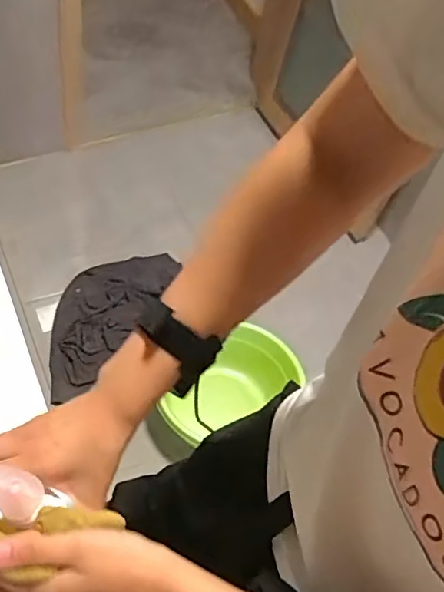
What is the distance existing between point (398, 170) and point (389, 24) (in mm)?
98

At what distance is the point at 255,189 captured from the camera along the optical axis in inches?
15.67

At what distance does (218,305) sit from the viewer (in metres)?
0.400

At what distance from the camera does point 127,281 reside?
183.0 cm

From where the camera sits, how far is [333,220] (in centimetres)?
40.0

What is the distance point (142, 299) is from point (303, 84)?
90.7cm

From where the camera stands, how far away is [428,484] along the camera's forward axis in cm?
25.9

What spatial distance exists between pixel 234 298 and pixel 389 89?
140 mm

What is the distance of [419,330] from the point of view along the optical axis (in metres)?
0.270

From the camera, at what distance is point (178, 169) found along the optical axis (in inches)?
86.49

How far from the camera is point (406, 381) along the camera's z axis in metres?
0.278

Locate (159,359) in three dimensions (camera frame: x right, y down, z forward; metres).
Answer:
(-0.047, 0.047, 0.394)

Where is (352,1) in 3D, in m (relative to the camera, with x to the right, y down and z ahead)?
(0.051, -0.124, 0.313)

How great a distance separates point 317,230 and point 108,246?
1642mm

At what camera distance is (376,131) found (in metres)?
0.387

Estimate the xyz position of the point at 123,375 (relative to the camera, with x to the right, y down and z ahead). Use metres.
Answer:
(-0.072, 0.057, 0.389)
